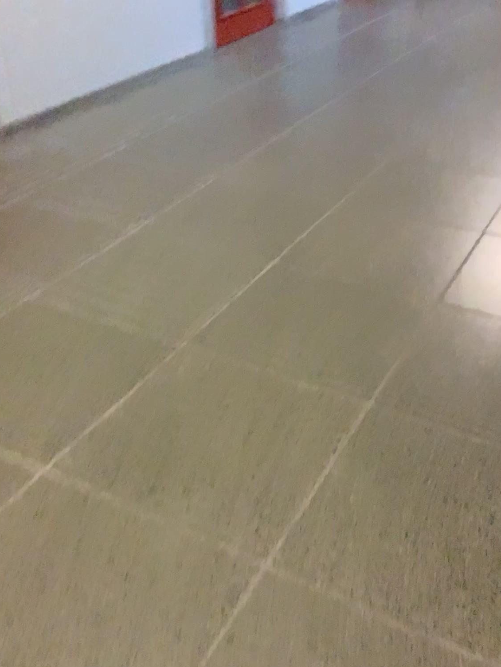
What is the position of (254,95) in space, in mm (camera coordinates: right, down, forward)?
(29, -1659, 4984)

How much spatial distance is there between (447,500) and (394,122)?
3.19 metres

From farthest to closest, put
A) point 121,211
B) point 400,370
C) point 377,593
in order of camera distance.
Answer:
point 121,211
point 400,370
point 377,593

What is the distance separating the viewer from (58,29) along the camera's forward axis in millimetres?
4404

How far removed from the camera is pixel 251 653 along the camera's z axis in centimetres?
148

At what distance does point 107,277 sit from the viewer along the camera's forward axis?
9.30ft

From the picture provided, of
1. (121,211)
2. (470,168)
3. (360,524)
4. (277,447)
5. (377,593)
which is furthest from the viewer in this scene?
(470,168)

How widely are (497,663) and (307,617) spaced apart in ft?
1.33

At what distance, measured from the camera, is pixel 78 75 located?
4.66 metres

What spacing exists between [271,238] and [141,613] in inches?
74.4

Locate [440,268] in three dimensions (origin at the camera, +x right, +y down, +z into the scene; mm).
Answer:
(772, -265, 2865)

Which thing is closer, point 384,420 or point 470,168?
point 384,420

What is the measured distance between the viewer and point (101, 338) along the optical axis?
98.1 inches

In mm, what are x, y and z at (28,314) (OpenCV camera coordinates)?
(-812, -68, 2620)

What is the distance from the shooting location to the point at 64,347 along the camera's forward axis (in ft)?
8.02

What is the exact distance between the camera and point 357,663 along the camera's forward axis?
4.78 feet

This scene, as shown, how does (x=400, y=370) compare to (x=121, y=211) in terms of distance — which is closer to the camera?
(x=400, y=370)

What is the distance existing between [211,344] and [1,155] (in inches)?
88.5

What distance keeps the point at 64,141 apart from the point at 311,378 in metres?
2.62

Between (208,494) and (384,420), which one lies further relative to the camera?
(384,420)

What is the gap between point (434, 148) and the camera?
13.3ft

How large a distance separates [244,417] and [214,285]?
0.80m

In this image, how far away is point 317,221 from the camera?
10.7ft
